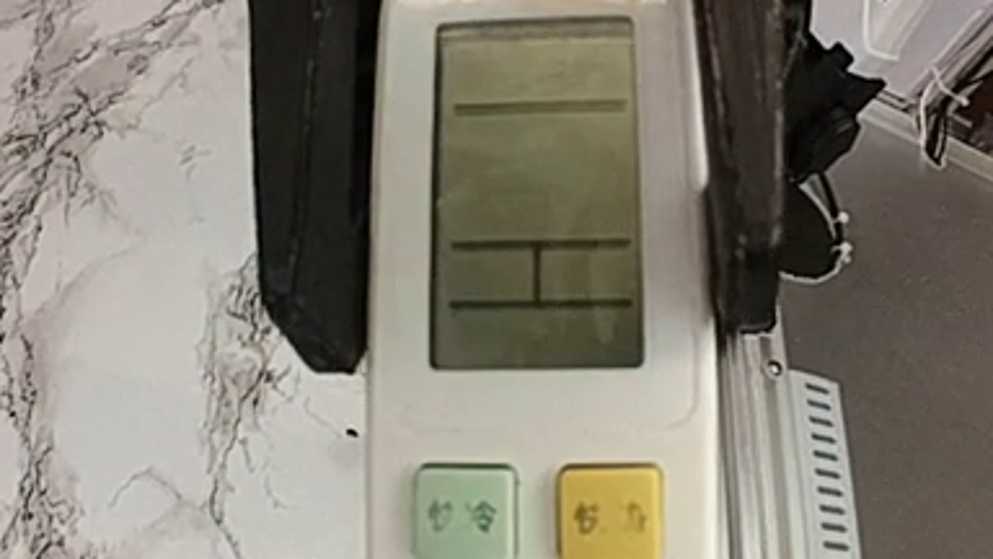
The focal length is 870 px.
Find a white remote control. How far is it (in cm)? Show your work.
Pixel: (544, 348)
Edges: (371, 405), (717, 405)
Apparent size = 717 - 371 = 346 px
Actual size ≈ 3.4 cm
Depth = focal length · actual size / apparent size = 870 · 3.4 / 346 = 8.5 cm
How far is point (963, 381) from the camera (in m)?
0.554
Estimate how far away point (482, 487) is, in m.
0.082
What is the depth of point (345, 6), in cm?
8.8
